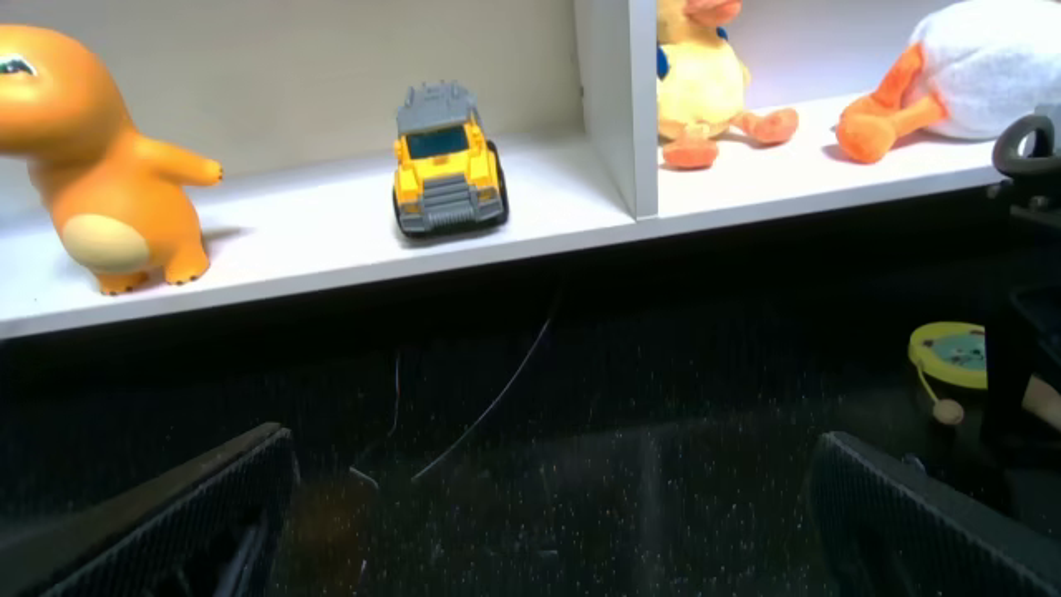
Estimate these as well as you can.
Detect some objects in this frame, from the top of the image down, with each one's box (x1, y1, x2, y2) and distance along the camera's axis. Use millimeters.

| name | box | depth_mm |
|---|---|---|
| yellow duck plush toy | [656, 0, 799, 169] | 335 |
| white plush toy | [837, 0, 1061, 163] | 286 |
| orange dinosaur figurine | [0, 25, 222, 295] | 276 |
| yellow toy truck | [393, 83, 509, 239] | 280 |

